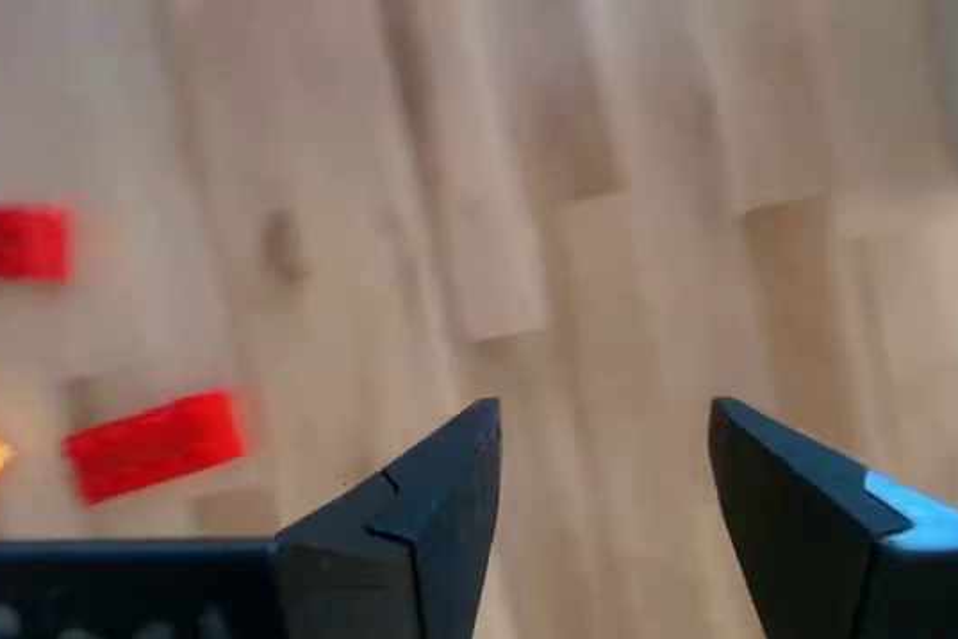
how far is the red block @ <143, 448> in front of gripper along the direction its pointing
106 mm

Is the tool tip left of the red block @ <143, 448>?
no

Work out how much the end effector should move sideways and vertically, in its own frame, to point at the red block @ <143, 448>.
181 mm to the left, then 76 mm down

